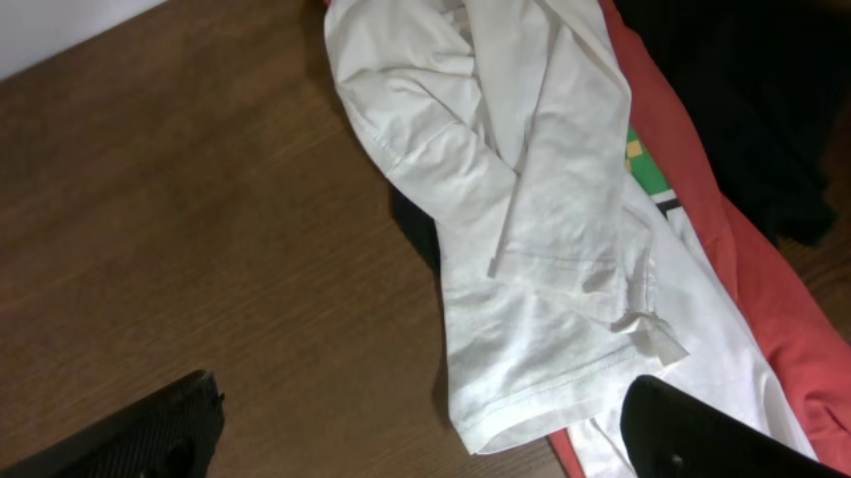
[INFO] L/R of the white garment at [488, 121] w.r.t. gripper: right
[INFO] the dark garment at [751, 57] camera range: 30.2 cm
[INFO] fingertip approach distance the white garment at [488, 121]: 20.7 cm
[INFO] the dark garment at [751, 57] lateral offset from the fingertips: 23.2 cm to the right
[INFO] the red garment at [805, 349] along-axis offset from the gripper tips: 14.1 cm
[INFO] the red garment at [805, 349] lateral side vs the fingertips: right
[INFO] Up/down (gripper camera) from the tool axis to the white garment at [488, 121]: up
